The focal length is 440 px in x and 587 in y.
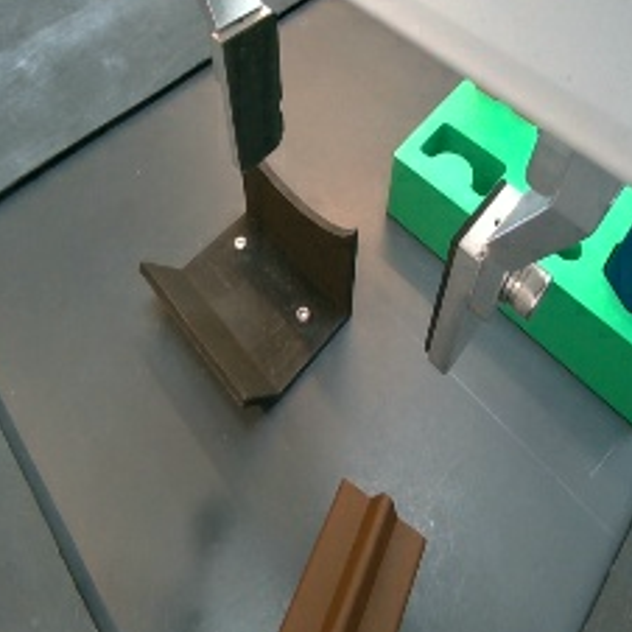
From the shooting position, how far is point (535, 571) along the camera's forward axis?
0.263 meters

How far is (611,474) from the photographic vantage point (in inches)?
11.34

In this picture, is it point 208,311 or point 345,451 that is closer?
point 345,451

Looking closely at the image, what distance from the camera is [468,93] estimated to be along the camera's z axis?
0.385 metres

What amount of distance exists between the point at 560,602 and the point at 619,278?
161 millimetres

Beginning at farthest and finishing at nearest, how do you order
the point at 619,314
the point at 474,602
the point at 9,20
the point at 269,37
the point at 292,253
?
the point at 9,20 > the point at 292,253 > the point at 619,314 > the point at 474,602 > the point at 269,37

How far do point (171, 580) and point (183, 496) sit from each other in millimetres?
38

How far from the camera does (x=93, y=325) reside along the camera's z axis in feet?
1.125

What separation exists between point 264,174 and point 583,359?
0.253m

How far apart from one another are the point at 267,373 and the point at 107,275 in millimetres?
157

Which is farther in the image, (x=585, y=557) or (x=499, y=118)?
(x=499, y=118)

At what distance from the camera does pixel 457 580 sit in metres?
0.262

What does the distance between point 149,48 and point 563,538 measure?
0.490 m

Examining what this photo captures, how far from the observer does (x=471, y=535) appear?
0.273 metres

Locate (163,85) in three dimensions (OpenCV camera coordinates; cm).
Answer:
(-16.1, -18.3, 46.0)

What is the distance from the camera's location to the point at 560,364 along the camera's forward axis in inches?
12.76

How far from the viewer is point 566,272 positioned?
298 millimetres

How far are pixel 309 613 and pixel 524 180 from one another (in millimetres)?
281

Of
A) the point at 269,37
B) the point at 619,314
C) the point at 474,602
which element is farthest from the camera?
the point at 619,314

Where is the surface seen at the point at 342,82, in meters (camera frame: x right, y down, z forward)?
(0.029, -0.191, 0.475)

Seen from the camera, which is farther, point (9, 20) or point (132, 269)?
point (9, 20)

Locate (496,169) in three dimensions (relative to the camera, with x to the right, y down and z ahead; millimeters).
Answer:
(148, -90, 353)

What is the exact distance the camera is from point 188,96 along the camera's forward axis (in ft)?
1.526
